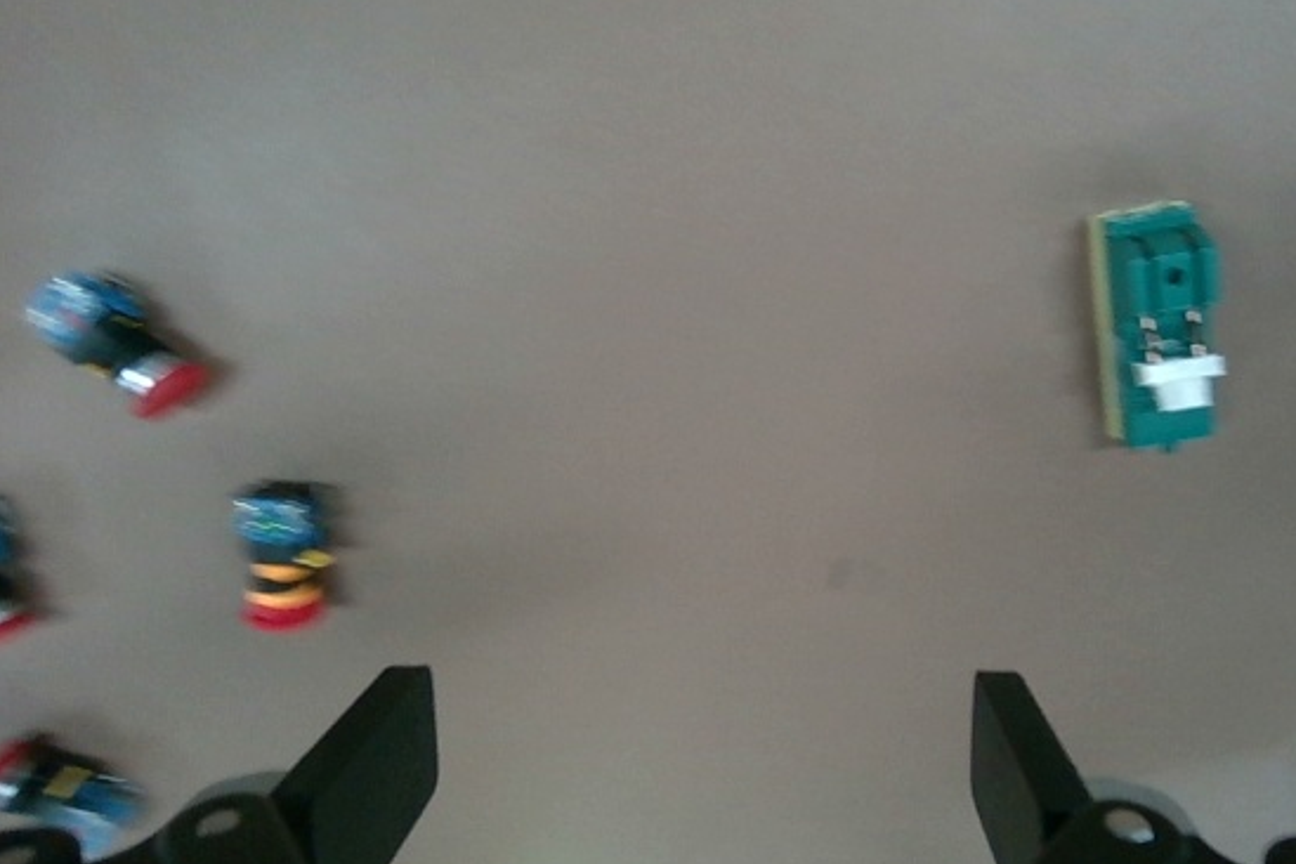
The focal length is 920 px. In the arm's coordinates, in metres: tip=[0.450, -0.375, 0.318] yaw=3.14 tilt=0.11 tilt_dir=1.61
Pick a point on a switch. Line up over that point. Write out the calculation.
Switch: pixel (1155, 357)
Where the gripper would land: (738, 370)
Gap right in the image ≈ 0.204 m
Gap up in the image ≈ 0.010 m
Image right, in the arm's axes = (cos(yaw), sin(yaw)) = (cos(3.14), sin(3.14)) = (-1.000, 0.002)
Image up, in the arm's axes = (-sin(yaw), cos(yaw)) = (-0.002, -1.000)
Move = gap right * image right + gap up * image up = 0.204 * (-1.000, 0.002) + 0.010 * (-0.002, -1.000) = (-0.204, -0.010) m
Goal = tip + move = (0.450, -0.375) + (-0.204, -0.010) = (0.246, -0.385) m
Distance to move = sqrt((-0.204)^2 + (-0.010)^2) = 0.204 m
Lined up to begin with (within 0.02 m)? 0.204 >= 0.02, so no
